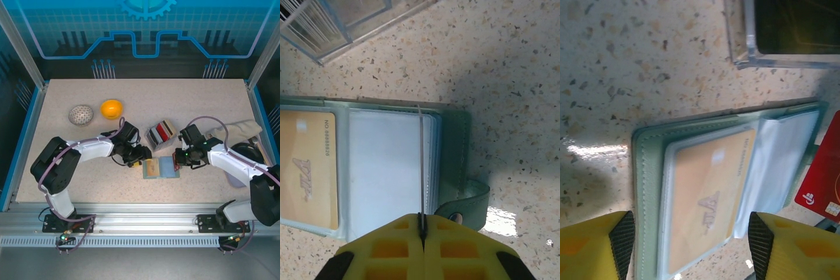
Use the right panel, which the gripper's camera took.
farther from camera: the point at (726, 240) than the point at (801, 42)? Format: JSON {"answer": true}
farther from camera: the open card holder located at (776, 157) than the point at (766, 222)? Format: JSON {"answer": true}
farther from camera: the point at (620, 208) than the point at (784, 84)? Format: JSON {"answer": false}
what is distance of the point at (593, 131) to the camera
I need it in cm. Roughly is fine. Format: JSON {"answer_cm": 8}
